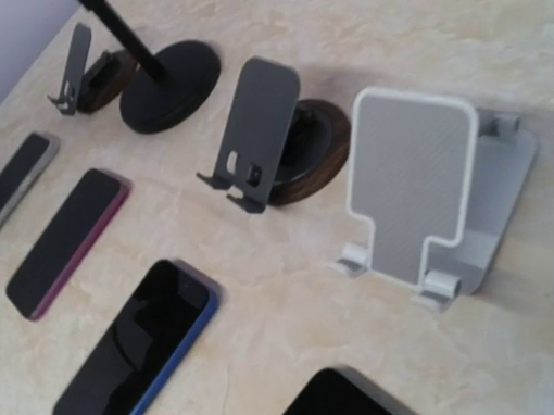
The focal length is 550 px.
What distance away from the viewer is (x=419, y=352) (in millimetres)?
284

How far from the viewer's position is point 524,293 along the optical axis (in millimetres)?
274

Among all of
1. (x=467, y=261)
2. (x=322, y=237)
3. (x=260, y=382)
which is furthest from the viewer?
(x=322, y=237)

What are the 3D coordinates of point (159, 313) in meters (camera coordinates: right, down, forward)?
(-0.081, 0.073, 0.372)

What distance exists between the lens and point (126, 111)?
525 mm

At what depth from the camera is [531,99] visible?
1.095 ft

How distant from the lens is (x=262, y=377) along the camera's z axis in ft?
1.049

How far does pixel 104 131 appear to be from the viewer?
0.559m

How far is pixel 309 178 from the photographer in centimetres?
37.6

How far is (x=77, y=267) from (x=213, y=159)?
15.1 cm

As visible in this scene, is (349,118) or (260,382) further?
(349,118)

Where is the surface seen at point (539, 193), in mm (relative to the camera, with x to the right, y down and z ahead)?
(149, -7, 299)

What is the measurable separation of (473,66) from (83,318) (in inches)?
13.74

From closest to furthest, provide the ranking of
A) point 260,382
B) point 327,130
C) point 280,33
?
point 260,382 → point 327,130 → point 280,33

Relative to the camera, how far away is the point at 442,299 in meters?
0.254

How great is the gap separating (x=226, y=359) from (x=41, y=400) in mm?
168

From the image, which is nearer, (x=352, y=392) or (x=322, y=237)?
(x=352, y=392)

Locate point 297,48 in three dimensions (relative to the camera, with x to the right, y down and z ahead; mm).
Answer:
(18, -140, 478)

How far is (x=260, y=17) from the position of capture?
0.535m

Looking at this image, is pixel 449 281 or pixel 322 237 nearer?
pixel 449 281

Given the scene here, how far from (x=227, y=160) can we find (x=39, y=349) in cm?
22.0

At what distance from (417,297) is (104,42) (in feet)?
1.899

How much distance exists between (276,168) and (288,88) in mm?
61
